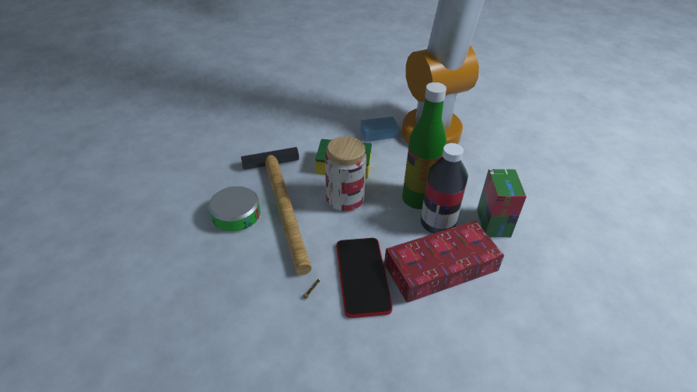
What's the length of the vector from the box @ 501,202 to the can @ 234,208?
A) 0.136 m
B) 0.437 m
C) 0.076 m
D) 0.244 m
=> B
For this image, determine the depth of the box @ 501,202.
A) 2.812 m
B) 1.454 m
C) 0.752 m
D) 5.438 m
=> C
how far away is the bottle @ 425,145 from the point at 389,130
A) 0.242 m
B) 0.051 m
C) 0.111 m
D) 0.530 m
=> A
